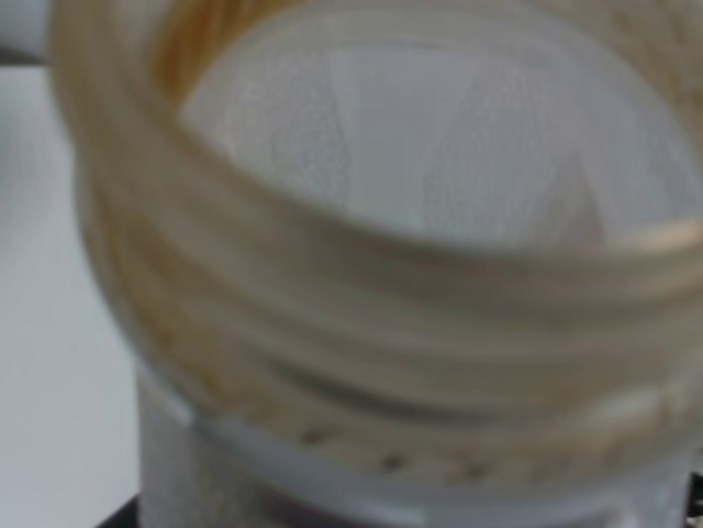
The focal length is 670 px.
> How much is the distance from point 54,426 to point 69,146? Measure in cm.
~8.9 centimeters
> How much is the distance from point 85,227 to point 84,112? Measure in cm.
~3.7 centimeters
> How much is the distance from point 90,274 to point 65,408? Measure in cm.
~4.4 centimeters
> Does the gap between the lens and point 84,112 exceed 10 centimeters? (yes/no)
yes
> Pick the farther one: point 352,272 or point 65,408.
point 352,272
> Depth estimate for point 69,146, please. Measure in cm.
~22.1 centimeters
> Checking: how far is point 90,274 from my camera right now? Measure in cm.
~22.4 centimeters
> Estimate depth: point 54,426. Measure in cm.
~21.0 centimeters
